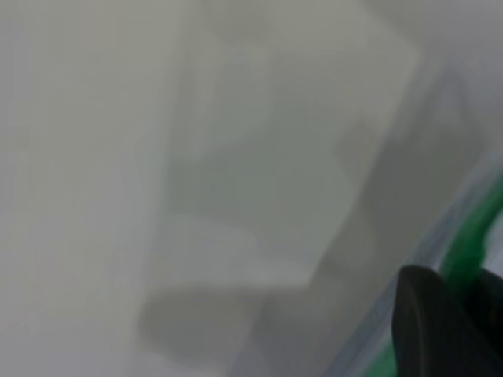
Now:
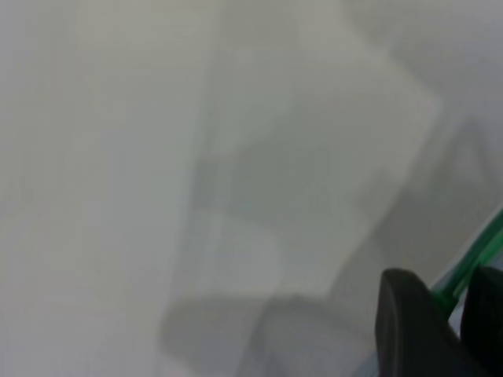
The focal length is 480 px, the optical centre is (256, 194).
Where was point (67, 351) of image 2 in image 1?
[62, 241]
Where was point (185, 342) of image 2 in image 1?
[182, 233]
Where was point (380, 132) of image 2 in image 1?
[379, 32]
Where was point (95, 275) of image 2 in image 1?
[89, 168]
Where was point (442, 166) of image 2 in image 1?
[441, 66]
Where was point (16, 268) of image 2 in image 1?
[6, 160]
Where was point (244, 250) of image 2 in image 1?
[240, 146]
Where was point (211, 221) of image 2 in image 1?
[206, 118]
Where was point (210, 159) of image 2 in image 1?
[205, 56]
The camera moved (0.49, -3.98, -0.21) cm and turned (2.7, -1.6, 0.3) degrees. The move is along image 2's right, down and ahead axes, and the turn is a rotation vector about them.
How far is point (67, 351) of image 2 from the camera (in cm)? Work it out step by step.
In image 1: (62, 241)
Lens distortion: small
With the camera's turn undone = (62, 241) rotated by (-2.7, 1.6, -0.3) degrees = (77, 264)
Disparity in y = 264 − 351 = -87 px
Pixels from centre = 264 − 194 = 70 px
Depth = (focal length × move down − pixels from centre × move ahead) / disparity = (480 × (-3.98) − 70 × (-0.21)) / (-87) = (-1910.4 − (-14.7)) / (-87) = -1895.7 / (-87) = 21.8 cm
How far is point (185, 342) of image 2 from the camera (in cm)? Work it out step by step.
In image 1: (182, 233)
Lens distortion: small
With the camera's turn undone = (182, 233) rotated by (-2.7, 1.6, -0.3) degrees = (196, 256)
Disparity in y = 256 − 342 = -86 px
Pixels from centre = 256 − 194 = 62 px
Depth = (focal length × move down − pixels from centre × move ahead) / disparity = (480 × (-3.98) − 62 × (-0.21)) / (-86) = (-1910.4 − (-13.02)) / (-86) = -1897.38 / (-86) = 22.1 cm
